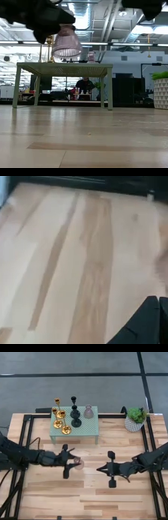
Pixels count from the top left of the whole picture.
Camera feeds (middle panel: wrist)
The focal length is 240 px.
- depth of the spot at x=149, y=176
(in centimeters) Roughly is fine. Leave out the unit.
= 20
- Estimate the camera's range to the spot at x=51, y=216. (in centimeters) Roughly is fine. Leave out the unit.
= 51
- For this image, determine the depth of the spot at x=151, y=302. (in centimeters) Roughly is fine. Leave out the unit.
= 9
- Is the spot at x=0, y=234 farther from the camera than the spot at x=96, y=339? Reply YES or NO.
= YES
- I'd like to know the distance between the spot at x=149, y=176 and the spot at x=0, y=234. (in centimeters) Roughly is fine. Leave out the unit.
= 34
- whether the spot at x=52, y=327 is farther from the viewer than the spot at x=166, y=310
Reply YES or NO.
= YES
